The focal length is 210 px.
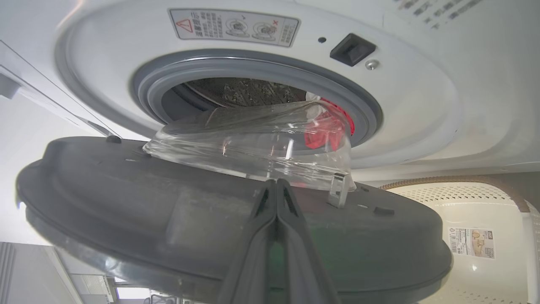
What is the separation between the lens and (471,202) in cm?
41.5

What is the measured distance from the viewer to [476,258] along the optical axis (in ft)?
1.329

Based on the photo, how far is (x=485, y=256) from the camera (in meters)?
0.396

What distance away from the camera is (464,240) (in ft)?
1.356

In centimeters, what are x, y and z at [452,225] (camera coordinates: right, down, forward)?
(37.8, 11.7, 41.1)

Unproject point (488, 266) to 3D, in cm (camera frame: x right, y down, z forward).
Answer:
(43.5, 19.4, 38.5)

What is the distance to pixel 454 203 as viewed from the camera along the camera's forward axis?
0.410 m

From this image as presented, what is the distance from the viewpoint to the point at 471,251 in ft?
1.349

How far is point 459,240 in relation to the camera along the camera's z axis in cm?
41.2

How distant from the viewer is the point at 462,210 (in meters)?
0.415
